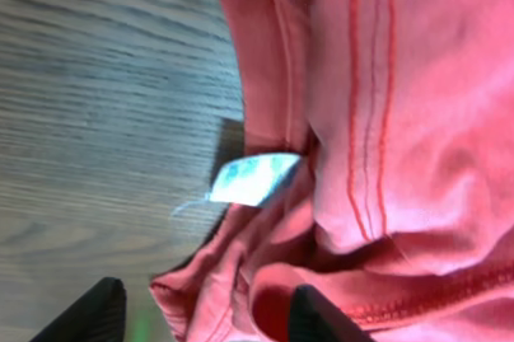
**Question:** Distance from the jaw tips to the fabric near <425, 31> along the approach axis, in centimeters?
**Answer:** 3.8 centimeters

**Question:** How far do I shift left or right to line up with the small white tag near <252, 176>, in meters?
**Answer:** 0.017 meters right

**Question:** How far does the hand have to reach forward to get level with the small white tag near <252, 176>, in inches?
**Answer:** 2.6 inches

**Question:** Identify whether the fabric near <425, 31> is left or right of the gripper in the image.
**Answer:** Right

